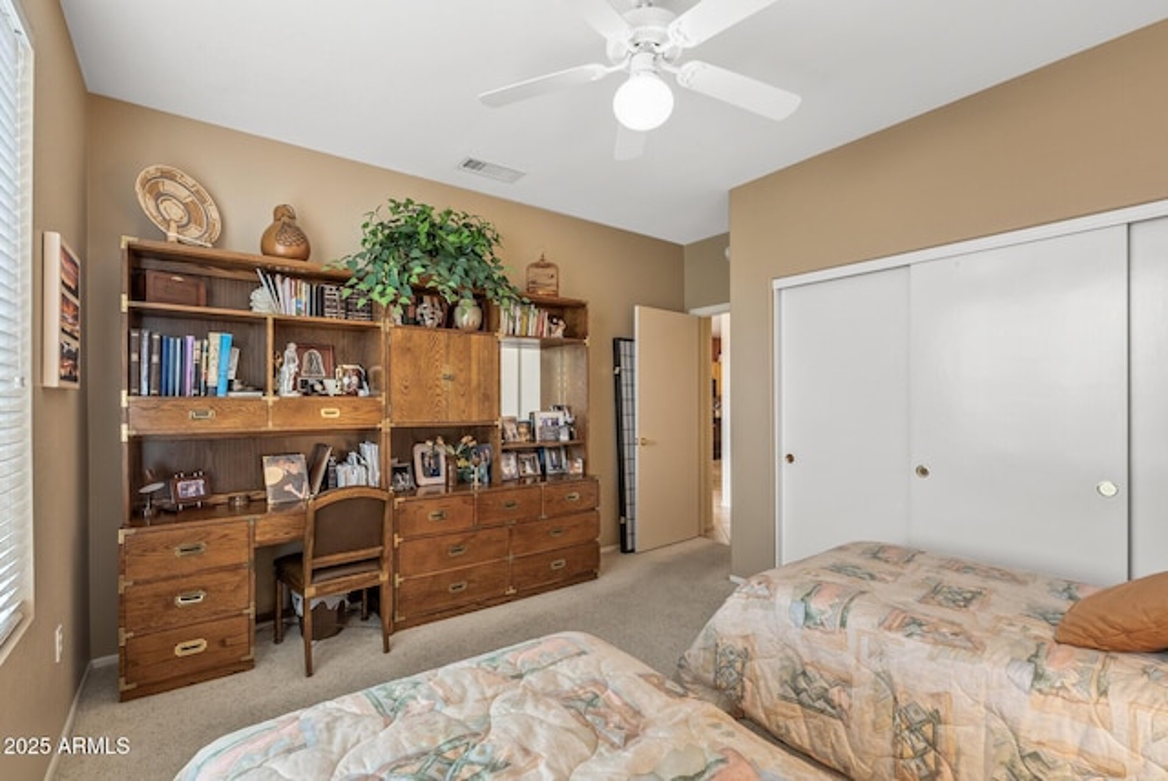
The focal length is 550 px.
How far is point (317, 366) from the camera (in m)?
3.096
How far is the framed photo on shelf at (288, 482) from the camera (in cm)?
291.4
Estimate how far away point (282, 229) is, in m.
2.863
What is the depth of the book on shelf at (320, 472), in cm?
310.4
